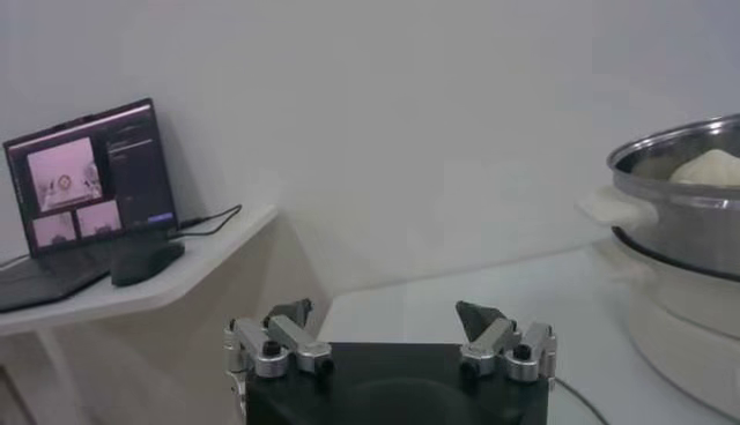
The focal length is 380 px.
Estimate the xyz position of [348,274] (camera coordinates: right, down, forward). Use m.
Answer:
(-0.047, 0.120, 0.765)

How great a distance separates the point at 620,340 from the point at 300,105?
23.49 inches

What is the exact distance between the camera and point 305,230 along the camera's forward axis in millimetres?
750

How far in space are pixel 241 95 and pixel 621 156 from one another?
60.2cm

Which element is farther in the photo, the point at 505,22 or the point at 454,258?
the point at 454,258

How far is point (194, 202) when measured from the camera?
761 millimetres

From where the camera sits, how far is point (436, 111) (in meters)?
0.657

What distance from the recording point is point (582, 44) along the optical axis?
0.603m

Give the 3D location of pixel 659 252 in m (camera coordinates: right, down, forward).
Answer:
(0.257, 0.034, 0.336)

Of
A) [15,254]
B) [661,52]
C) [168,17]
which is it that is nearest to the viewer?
[661,52]

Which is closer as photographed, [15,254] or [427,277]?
[427,277]

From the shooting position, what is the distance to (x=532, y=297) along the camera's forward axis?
1.932 ft

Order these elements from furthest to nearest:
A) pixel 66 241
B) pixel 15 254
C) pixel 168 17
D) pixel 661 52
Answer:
1. pixel 15 254
2. pixel 66 241
3. pixel 168 17
4. pixel 661 52

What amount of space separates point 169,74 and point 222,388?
2.286 feet

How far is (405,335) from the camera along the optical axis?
58.5 cm

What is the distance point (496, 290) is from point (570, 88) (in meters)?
0.356

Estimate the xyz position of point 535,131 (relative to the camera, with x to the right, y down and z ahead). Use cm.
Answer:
(28.0, -14.2, 64.7)

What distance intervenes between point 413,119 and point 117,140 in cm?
55.4

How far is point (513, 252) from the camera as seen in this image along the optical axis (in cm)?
70.9

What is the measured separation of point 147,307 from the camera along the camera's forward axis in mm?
420

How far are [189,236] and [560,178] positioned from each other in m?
0.651

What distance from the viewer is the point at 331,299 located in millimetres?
787

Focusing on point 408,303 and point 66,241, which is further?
point 66,241
